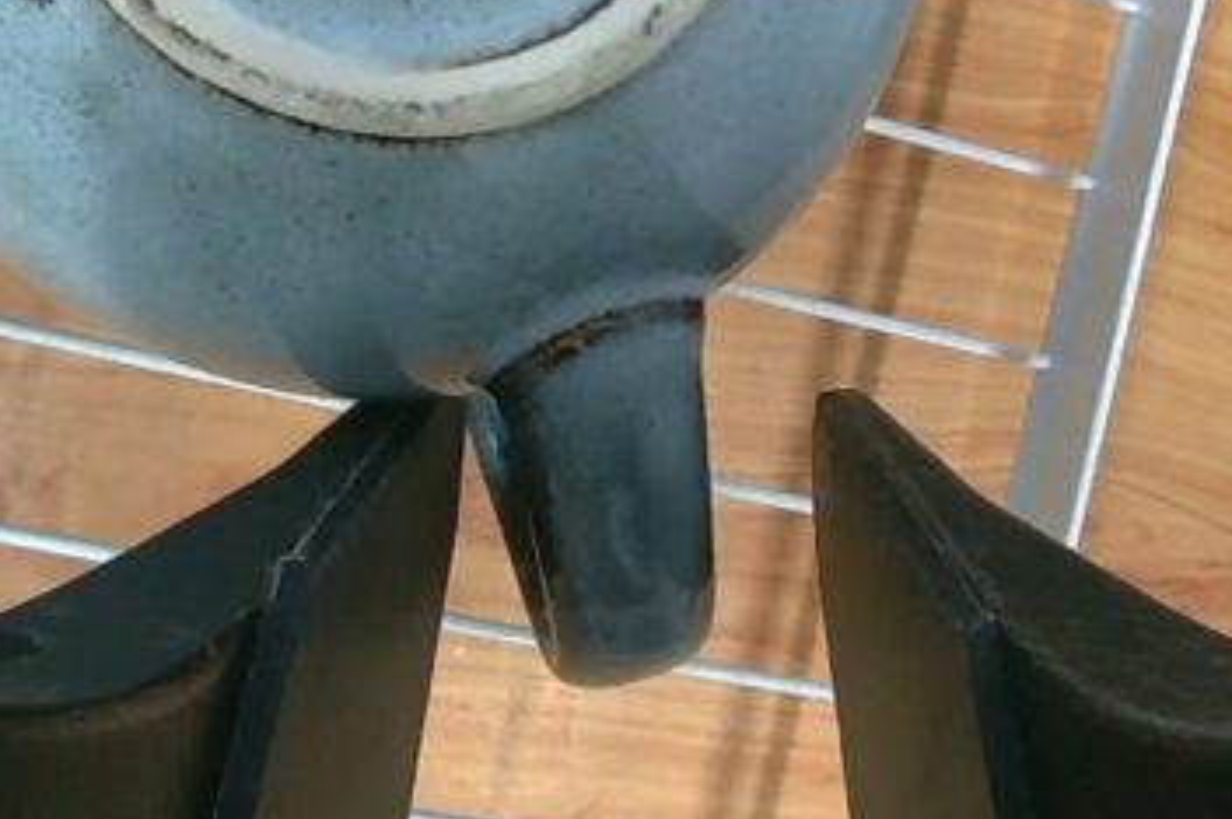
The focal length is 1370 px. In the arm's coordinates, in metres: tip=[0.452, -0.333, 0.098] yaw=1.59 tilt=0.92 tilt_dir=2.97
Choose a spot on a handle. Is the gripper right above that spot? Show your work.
Handle: at (589, 425)
Where the gripper would land: (630, 413)
Error right in the image: about -0.012 m
Error up in the image: about 0.003 m
Image right, in the arm's axes = (cos(yaw), sin(yaw)) = (cos(1.59), sin(1.59)) = (-0.019, 1.000)
Image up, in the arm's axes = (-sin(yaw), cos(yaw)) = (-1.000, -0.019)
Move = error right * image right + error up * image up = -0.012 * (-0.019, 1.000) + 0.003 * (-1.000, -0.019) = (-0.003, -0.012) m
New position = tip + move = (0.452, -0.333) + (-0.003, -0.012) = (0.449, -0.345) m
Distance to move = sqrt((-0.003)^2 + (-0.012)^2) = 0.012 m
Lined up (within 0.02 m)? 0.012 < 0.02, so yes
